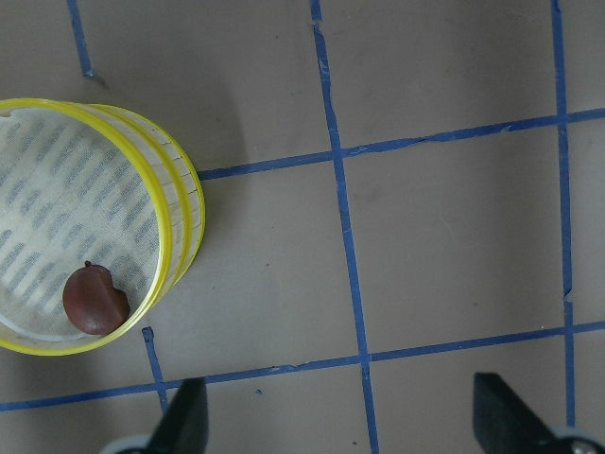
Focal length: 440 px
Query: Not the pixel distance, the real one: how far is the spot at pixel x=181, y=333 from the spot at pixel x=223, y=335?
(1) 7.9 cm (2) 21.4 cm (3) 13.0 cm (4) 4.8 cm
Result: 4
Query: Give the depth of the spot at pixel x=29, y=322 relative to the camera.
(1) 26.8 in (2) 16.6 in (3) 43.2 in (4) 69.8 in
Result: 2
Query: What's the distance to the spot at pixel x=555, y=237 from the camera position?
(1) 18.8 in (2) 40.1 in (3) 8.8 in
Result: 1
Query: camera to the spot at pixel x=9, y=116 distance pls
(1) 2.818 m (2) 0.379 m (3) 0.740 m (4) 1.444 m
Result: 2
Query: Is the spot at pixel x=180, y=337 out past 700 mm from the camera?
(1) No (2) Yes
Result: 1
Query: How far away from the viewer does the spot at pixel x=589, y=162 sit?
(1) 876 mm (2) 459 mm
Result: 2
